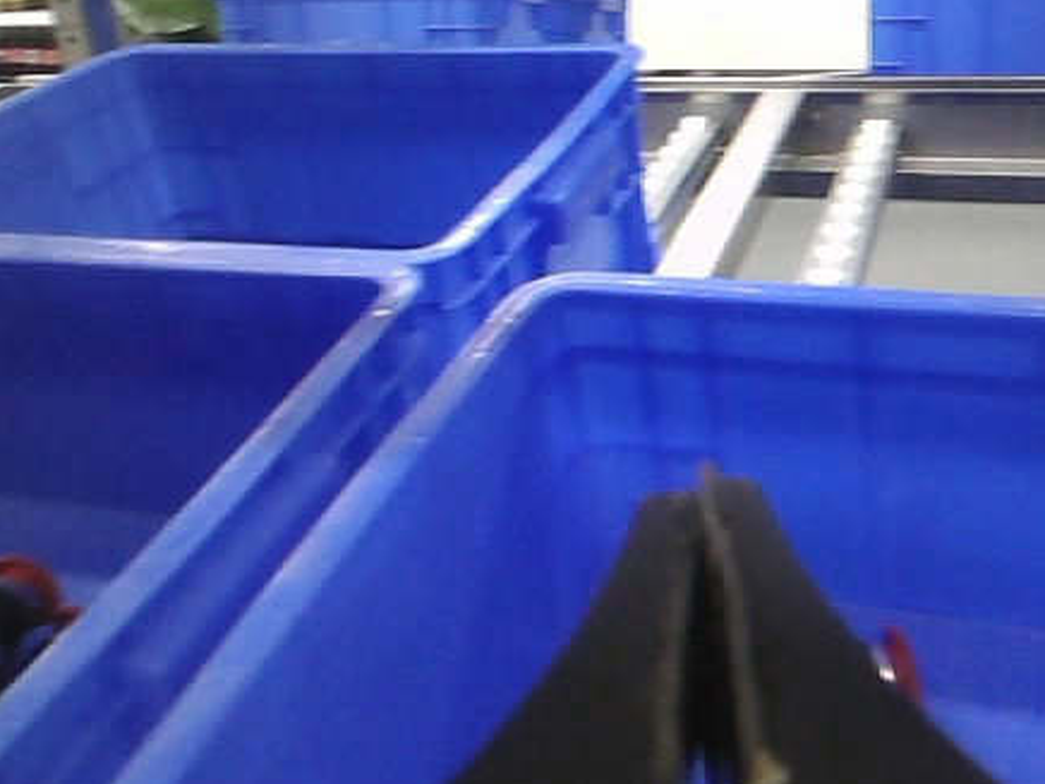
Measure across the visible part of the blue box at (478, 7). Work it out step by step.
Real size ~ 64.1 cm
Opposite edges: (219, 7), (624, 7)
Size in the image = 624 - 219 = 405 px
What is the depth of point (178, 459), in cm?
61.2
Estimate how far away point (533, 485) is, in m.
0.491
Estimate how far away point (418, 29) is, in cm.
162.7
